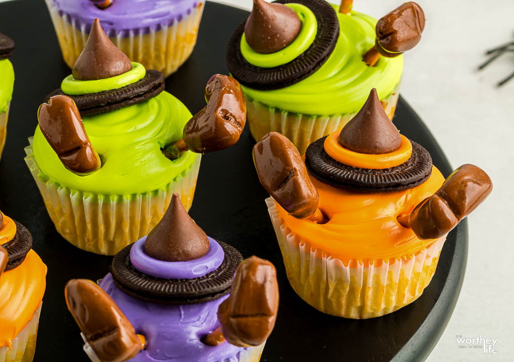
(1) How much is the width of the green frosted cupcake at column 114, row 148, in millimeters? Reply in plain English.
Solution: The width across the green frosted cupcake at column 114, row 148 works out to 75 mm.
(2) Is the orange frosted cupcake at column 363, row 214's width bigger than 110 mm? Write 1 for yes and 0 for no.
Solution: 0
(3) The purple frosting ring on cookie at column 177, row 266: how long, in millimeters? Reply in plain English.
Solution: The overall length of the purple frosting ring on cookie at column 177, row 266 works out to 30 mm.
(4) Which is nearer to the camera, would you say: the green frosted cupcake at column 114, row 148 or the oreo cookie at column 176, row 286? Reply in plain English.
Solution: The nearer to the camera, of the green frosted cupcake at column 114, row 148 and the oreo cookie at column 176, row 286, is the oreo cookie.
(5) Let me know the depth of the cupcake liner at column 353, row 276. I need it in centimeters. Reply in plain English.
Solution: The range from the camera to the cupcake liner at column 353, row 276 is 40.3 cm.
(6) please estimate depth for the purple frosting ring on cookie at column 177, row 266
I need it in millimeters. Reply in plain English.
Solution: Looking through the camera, the purple frosting ring on cookie at column 177, row 266 is about 354 mm away.
